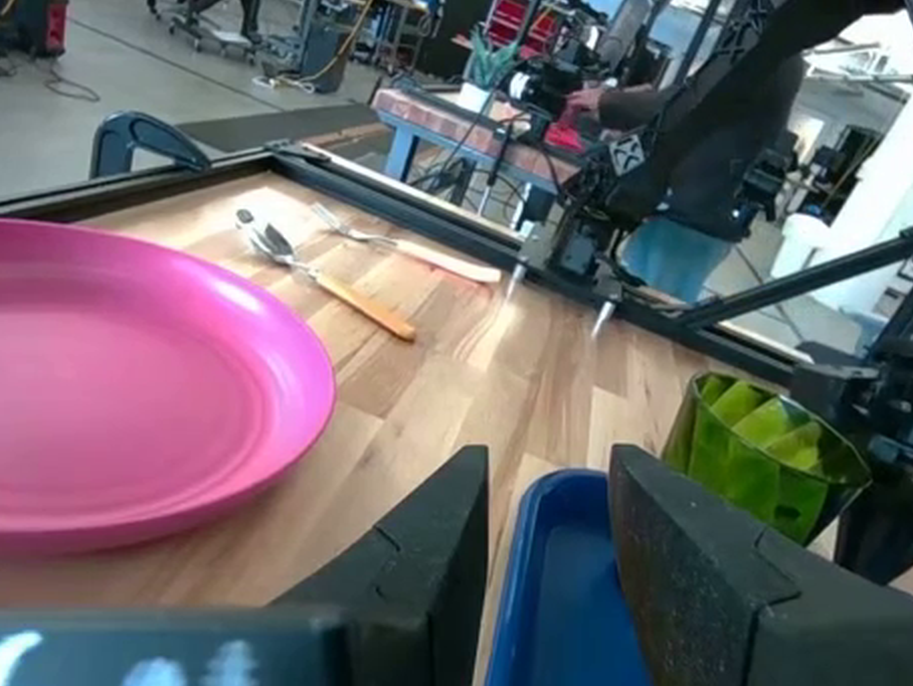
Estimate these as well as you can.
- the plate at pixel (93,387) depth from viewpoint (cm): 33.7
- the plate at pixel (93,387) left-right relation to gripper: left
